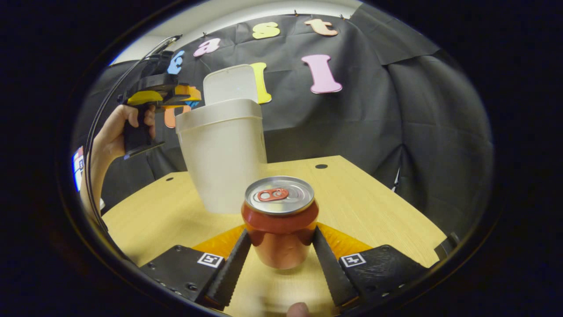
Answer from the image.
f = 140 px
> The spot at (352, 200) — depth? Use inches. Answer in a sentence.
I'd estimate 12.6in.
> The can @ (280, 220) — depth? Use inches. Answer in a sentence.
I'd estimate 3.6in.
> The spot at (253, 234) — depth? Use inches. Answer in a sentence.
I'd estimate 3.9in.
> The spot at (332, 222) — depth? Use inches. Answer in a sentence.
I'd estimate 10.2in.
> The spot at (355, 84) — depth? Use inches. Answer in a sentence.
I'd estimate 22.1in.
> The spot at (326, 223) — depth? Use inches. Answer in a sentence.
I'd estimate 10.3in.
